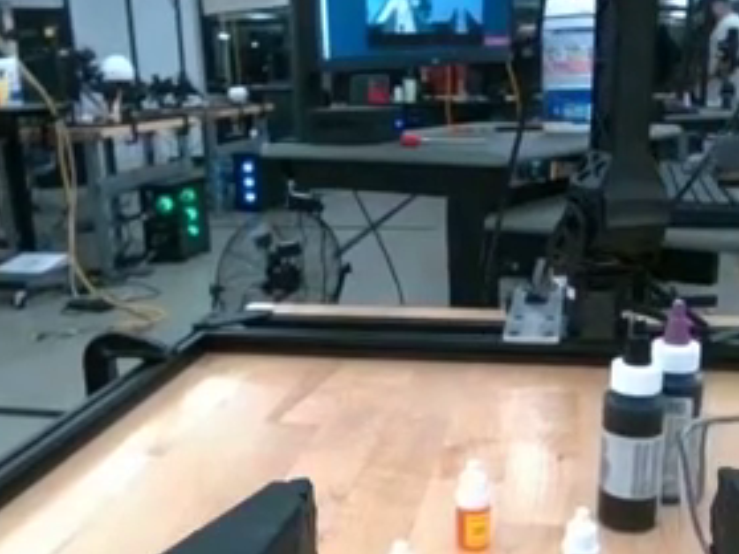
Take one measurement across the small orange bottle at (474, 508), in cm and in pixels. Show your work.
Actual span: about 5.2 cm
Edges: (474, 459), (474, 550)
Span in pixels = 550 - 459 = 91 px
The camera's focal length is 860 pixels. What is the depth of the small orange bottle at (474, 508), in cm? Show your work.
Distance = focal length * actual span / span in pixels = 860 * 5.2 / 91 = 49.1 cm
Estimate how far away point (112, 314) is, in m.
3.706
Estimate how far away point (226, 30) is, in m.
4.922
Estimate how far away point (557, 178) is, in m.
1.158
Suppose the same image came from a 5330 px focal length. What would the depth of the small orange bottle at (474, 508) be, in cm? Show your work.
Distance = focal length * actual span / span in pixels = 5330 * 5.2 / 91 = 304.6 cm
